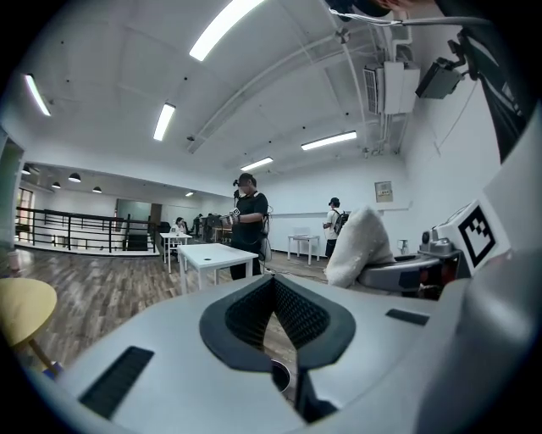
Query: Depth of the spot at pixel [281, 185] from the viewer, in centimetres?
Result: 485.2 centimetres or so.
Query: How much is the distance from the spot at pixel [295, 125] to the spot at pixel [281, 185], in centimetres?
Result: I'd say 237.8 centimetres.
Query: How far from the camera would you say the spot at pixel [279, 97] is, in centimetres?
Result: It's about 201.2 centimetres away.
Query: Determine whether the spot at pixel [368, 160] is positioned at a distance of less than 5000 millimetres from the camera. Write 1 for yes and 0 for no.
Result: 1
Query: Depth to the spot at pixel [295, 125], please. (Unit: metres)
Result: Close to 2.733 metres.
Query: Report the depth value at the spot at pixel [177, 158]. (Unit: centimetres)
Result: Depth: 337.7 centimetres.
